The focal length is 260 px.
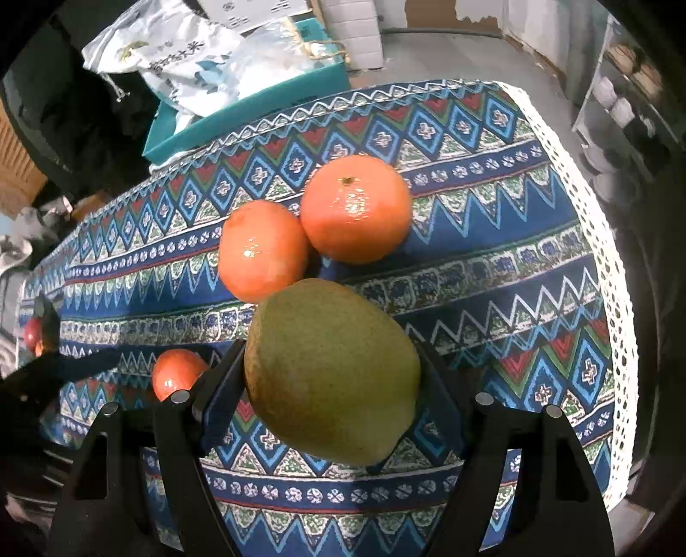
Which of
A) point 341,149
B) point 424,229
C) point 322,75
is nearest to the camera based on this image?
point 424,229

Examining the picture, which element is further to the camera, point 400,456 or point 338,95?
point 338,95

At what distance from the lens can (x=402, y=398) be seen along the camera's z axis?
0.087 meters

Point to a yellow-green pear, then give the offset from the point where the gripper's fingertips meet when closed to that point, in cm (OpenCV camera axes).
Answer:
[332, 371], offset (-0.1, -0.7, -4.9)

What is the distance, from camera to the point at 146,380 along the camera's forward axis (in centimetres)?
18.8

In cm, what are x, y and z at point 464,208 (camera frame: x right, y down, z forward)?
(9.2, -4.8, 16.2)

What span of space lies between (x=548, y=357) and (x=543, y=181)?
12.2 centimetres

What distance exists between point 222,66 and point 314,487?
0.564m

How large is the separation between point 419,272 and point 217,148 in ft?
0.704

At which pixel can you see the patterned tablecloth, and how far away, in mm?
[515,266], 138 mm

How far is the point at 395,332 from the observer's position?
9.4 centimetres

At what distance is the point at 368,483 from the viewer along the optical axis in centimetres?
12.5

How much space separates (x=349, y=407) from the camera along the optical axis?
0.259 feet

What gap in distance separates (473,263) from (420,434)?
0.111m

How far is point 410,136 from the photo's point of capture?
18.1 cm

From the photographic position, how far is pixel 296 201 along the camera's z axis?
0.655 ft

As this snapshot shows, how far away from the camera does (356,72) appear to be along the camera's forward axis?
801 mm

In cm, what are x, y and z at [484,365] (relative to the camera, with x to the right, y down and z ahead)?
(9.0, 5.2, 13.2)

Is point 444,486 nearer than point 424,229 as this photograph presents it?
Yes

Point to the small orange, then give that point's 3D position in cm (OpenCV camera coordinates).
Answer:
(178,371), at (-9.9, 6.1, 14.2)
